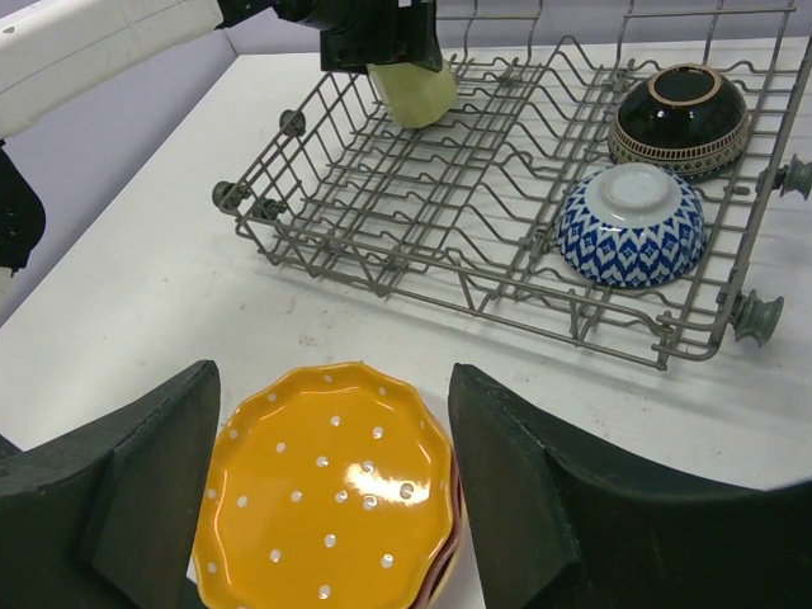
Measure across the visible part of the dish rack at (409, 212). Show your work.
Real span ~ 49.0 cm
Edges: (216, 185), (810, 185)
Span in the image = 810 - 216 = 594 px
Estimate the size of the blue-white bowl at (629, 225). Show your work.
Real span ~ 9.9 cm
Edges: (631, 164), (631, 288)
Span in the image = 288 - 164 = 124 px
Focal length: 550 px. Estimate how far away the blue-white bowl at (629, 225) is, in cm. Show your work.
Depth = focal length * real span / span in the image = 550 * 9.9 / 124 = 43.9 cm
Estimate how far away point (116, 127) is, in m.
0.844
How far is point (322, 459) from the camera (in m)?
0.401
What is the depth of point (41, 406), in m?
0.618
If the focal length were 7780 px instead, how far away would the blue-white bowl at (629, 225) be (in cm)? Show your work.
Depth = focal length * real span / span in the image = 7780 * 9.9 / 124 = 621.1 cm
